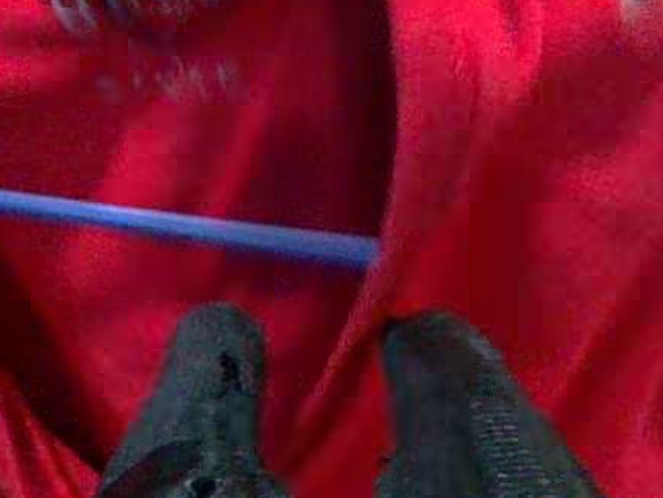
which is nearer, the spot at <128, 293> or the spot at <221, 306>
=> spot at <221, 306>
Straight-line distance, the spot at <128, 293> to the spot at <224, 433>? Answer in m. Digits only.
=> 0.087
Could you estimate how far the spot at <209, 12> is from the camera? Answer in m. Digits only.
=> 0.116
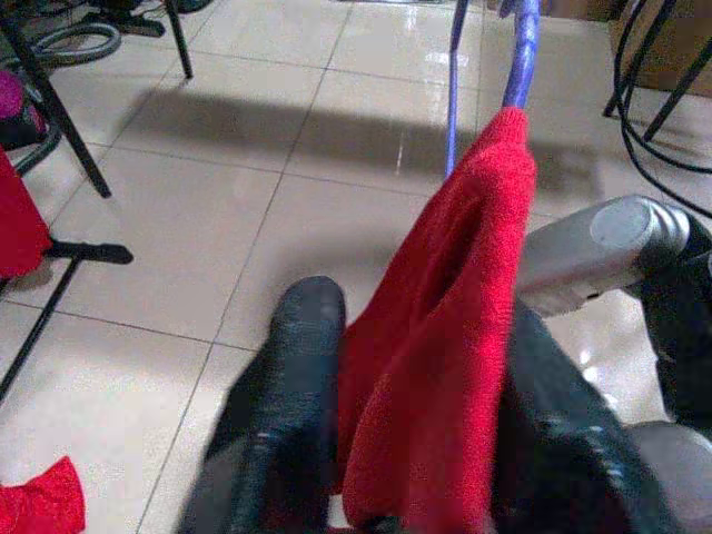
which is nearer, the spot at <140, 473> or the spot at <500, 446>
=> spot at <500, 446>
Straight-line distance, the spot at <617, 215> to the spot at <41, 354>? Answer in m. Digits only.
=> 1.068
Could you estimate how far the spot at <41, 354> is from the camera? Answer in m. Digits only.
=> 0.940
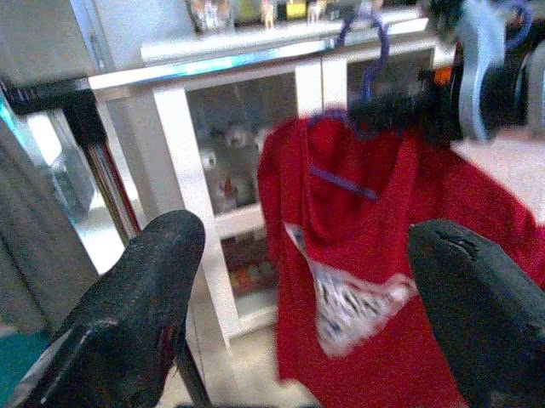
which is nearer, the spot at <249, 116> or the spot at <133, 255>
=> spot at <133, 255>
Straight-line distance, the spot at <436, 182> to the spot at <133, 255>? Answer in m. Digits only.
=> 0.295
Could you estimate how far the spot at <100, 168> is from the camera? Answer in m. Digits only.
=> 0.299
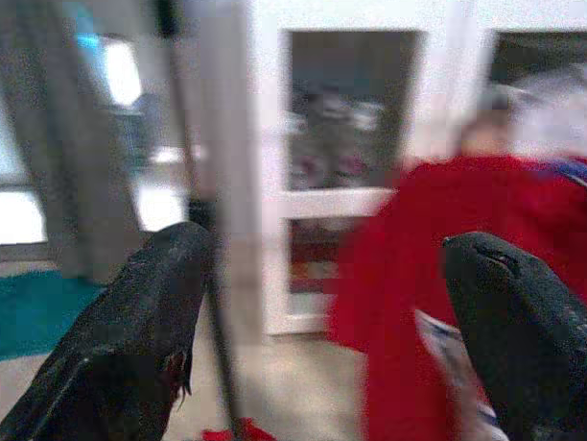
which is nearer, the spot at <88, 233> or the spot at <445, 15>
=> spot at <445, 15>
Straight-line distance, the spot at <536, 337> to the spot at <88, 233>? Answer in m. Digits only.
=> 1.138
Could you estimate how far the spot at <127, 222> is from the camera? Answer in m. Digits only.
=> 1.043
